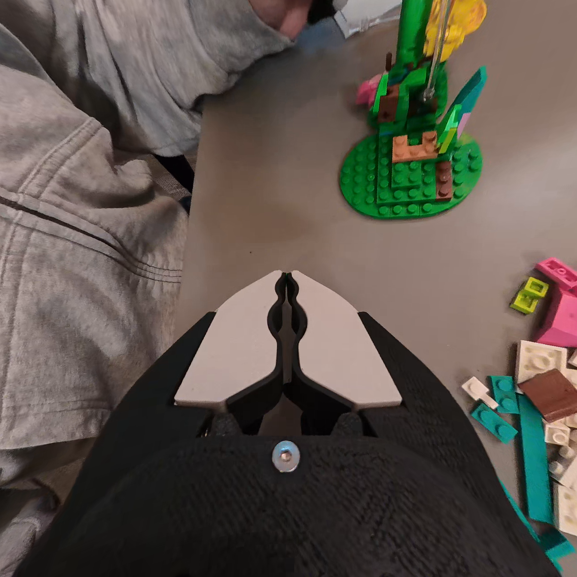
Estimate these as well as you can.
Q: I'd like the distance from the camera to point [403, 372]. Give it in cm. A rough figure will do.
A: Approximately 7 cm.
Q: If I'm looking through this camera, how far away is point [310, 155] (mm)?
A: 181 mm, roughly.
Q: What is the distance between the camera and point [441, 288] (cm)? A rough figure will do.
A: That's 13 cm.
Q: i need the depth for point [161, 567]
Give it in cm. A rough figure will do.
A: Maybe 4 cm.
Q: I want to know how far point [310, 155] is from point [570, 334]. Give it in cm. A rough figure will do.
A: The distance is about 18 cm.
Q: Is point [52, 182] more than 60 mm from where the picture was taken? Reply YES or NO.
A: YES
